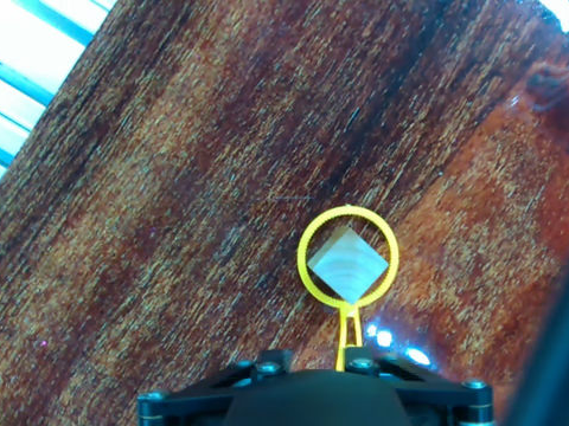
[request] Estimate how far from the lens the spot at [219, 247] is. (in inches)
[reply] Roughly 12 inches.
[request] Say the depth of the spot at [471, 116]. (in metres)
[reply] 0.32 metres.
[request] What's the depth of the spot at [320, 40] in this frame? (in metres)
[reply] The depth is 0.31 metres.
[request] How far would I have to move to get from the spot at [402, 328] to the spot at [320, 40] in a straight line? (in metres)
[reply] Looks like 0.18 metres.
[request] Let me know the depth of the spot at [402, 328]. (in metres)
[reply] That's 0.32 metres.
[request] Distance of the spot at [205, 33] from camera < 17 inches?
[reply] yes
